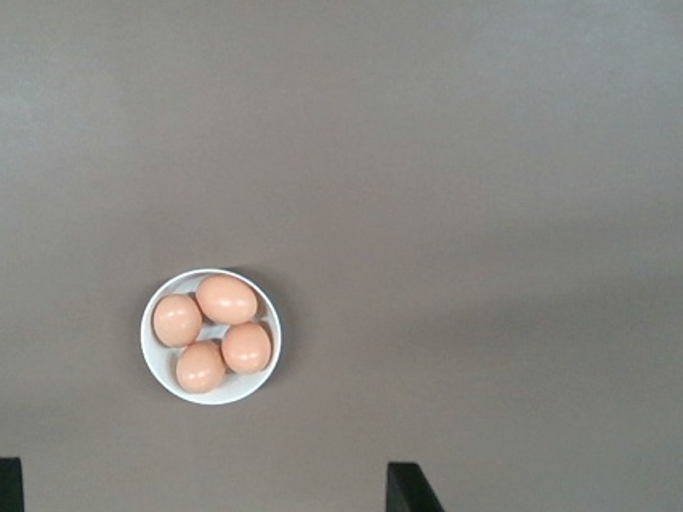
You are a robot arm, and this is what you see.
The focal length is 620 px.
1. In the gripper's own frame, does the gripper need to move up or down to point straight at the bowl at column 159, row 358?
down
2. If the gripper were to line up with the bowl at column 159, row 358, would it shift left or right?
left
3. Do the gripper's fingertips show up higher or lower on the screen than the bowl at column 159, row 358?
lower
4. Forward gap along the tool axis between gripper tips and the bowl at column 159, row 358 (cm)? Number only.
37.6
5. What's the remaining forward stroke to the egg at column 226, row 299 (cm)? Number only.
35.8
